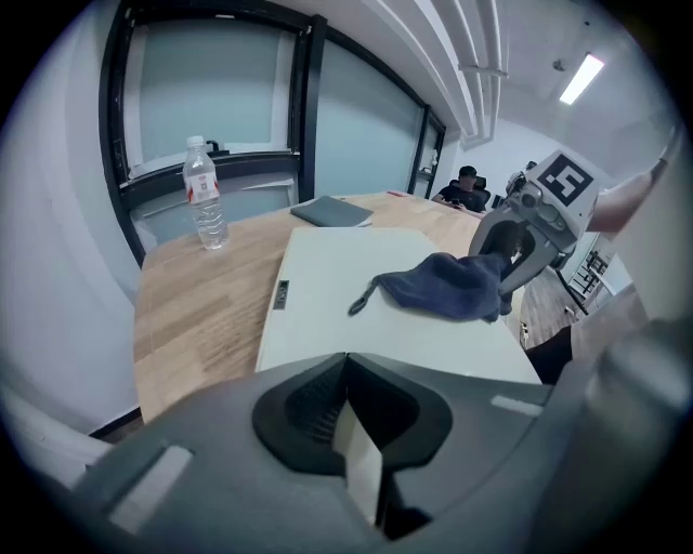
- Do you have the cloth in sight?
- Yes.
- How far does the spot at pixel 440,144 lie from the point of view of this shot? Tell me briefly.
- 2.019 m or so.
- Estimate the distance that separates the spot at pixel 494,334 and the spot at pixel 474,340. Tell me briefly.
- Close to 0.030 m.
